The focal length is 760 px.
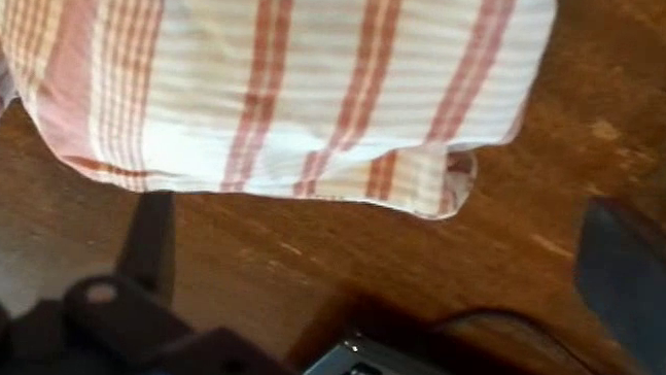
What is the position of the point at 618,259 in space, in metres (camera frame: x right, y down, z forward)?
(0.053, 0.013, 0.153)

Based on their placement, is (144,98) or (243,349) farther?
(144,98)

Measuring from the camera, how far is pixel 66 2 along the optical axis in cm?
22.1

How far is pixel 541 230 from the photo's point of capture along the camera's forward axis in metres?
0.342

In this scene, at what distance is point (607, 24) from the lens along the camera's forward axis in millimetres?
271

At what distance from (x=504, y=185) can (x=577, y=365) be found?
0.122 meters

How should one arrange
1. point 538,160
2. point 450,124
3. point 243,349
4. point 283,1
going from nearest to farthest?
point 243,349
point 283,1
point 450,124
point 538,160

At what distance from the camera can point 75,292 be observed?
11.2 cm

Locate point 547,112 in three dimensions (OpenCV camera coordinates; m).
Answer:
(0.080, -0.029, 0.299)

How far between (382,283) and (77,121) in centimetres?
19.1

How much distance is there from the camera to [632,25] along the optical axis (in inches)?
10.61

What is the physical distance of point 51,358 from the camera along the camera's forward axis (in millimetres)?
108

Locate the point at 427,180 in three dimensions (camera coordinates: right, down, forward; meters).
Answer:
(0.034, -0.003, 0.283)

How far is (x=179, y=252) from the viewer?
40.3 centimetres

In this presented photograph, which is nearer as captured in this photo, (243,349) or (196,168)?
(243,349)

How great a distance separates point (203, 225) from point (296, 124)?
0.158 m

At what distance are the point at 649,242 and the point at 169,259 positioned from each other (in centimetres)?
8.6

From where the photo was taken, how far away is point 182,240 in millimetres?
395

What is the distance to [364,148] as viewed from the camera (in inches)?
10.08

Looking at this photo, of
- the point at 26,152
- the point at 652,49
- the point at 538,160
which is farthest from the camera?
the point at 26,152

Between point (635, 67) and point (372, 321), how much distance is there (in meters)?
0.194

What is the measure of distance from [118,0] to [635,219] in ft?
0.482
